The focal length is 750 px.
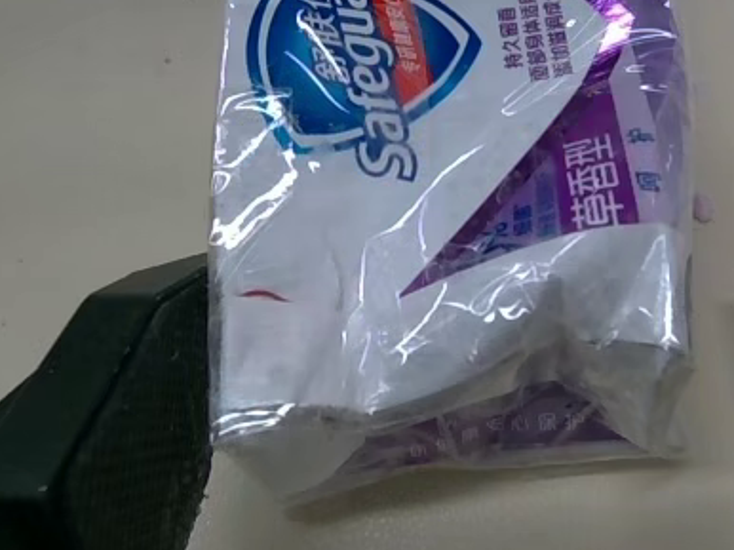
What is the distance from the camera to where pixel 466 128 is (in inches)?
3.47

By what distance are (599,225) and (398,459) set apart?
36mm

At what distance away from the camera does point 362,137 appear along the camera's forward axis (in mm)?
88

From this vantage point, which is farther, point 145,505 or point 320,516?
point 320,516

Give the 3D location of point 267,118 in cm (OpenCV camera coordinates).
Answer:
(-1.2, -1.9, 8.8)

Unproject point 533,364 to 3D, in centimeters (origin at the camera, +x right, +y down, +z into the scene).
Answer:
(1.8, 1.0, 8.1)

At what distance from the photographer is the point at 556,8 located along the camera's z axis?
0.094 metres

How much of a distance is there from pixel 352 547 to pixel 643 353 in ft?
0.153

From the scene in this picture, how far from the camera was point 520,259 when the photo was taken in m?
0.078

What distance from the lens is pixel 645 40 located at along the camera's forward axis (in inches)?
3.51

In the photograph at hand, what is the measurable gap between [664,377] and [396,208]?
0.035m

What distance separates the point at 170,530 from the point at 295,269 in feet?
0.094

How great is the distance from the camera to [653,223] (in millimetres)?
79

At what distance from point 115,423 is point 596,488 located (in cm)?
6.3

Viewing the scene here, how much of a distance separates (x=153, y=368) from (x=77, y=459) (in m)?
0.013

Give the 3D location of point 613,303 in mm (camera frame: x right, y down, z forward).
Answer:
(26, 3, 78)

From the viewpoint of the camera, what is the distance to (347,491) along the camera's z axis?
0.333 ft

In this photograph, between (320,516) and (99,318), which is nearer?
(99,318)

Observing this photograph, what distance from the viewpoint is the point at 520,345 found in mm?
77

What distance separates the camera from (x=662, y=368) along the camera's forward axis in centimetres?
7.7
